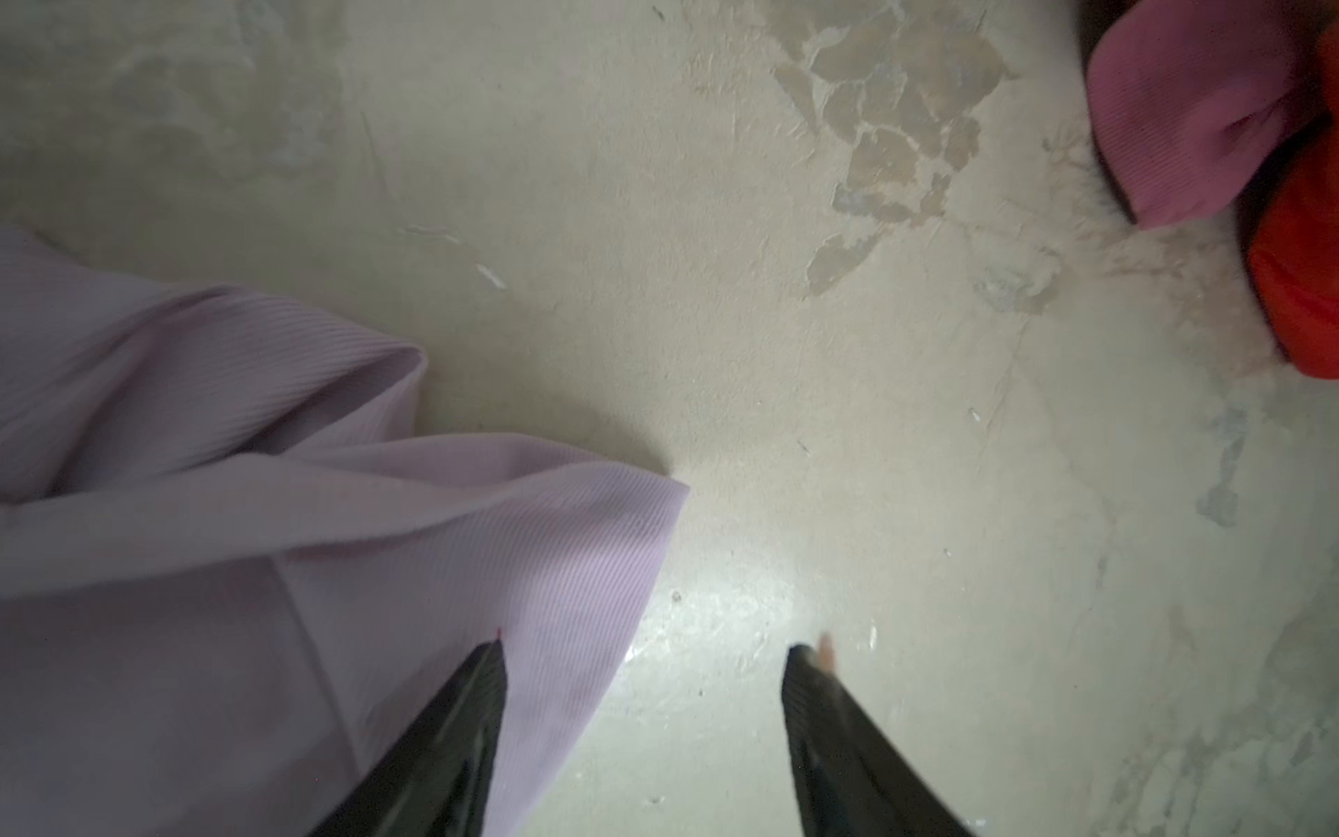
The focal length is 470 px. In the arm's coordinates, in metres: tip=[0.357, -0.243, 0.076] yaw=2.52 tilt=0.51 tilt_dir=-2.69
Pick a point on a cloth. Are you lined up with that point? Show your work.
Cloth: at (1201, 71)
Spot straight below the gripper: (595, 568)
Gap right in the image ≈ 0.220 m
Gap up in the image ≈ 0.163 m
Image right, in the arm's axes = (cos(yaw), sin(yaw)) = (cos(2.52), sin(2.52)) = (-0.813, 0.582)
Image up, in the arm's axes = (-sin(yaw), cos(yaw)) = (-0.582, -0.813)
Move = gap right × image right + gap up × image up = 0.220 × (-0.813, 0.582) + 0.163 × (-0.582, -0.813) = (-0.274, -0.004) m
Target = tip + move = (0.357, -0.243) + (-0.274, -0.004) = (0.083, -0.247) m
Length of the move = √((-0.274)² + (-0.004)²) = 0.274 m
Lined up (within 0.02 m)? 0.274 ≥ 0.02, so no
